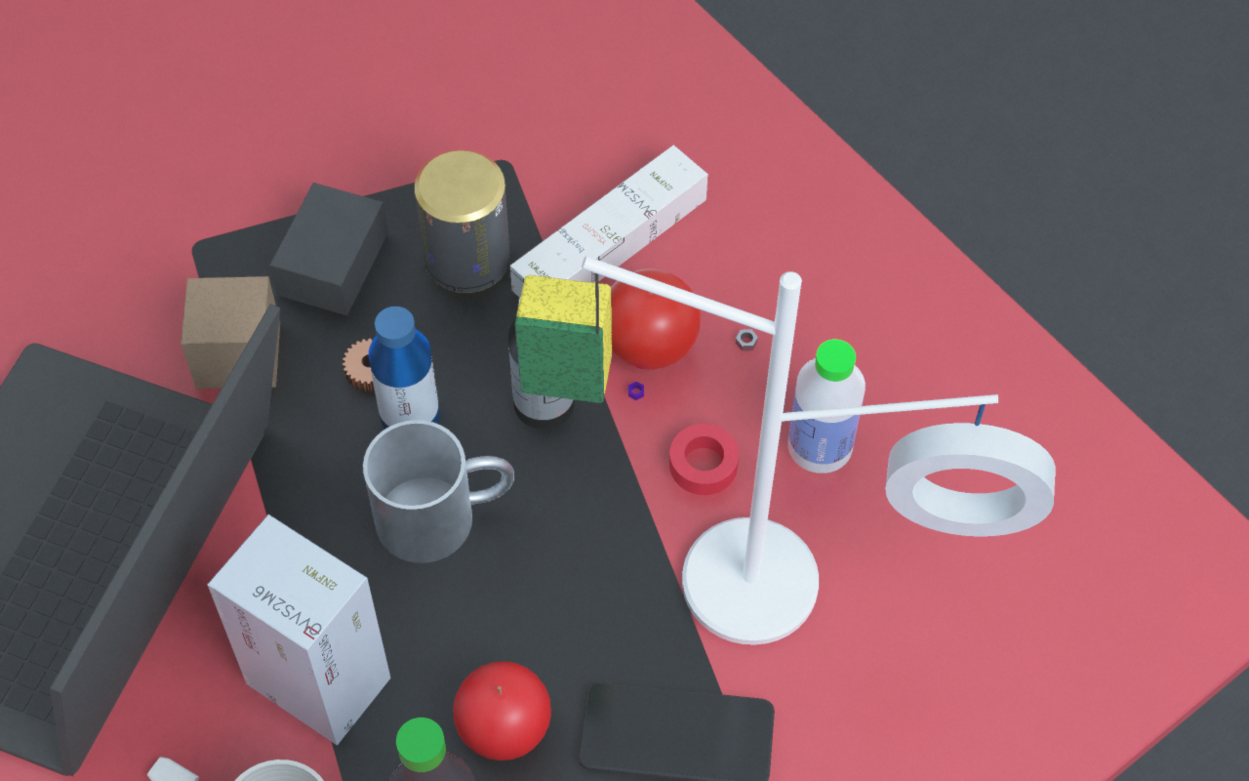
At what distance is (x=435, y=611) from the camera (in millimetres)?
1568

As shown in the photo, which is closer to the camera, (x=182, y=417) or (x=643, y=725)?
(x=643, y=725)

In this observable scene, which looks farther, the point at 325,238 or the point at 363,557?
the point at 325,238

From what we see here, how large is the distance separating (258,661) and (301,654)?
9.6 centimetres

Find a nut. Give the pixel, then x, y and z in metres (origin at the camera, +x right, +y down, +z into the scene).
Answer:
(746,345), at (0.103, -0.038, 1.687)

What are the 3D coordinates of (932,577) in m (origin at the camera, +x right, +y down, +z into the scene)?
(0.242, 0.147, 1.586)

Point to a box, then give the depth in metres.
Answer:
(222,324), 1.620 metres

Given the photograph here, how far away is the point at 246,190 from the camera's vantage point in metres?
1.778

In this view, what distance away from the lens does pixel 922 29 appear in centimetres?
307.0

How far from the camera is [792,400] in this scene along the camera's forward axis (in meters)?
1.669

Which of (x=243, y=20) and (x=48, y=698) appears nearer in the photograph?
(x=48, y=698)

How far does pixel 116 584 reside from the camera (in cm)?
135.3

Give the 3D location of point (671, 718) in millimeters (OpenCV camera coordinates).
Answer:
(36, 246, 1514)

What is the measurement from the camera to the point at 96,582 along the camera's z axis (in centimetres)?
156.5

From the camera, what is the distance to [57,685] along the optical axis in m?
1.315

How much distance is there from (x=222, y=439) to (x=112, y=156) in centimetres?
43.2

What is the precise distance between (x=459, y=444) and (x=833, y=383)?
0.952ft

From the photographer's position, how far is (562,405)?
5.356 ft

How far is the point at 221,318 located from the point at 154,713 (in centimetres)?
31.9
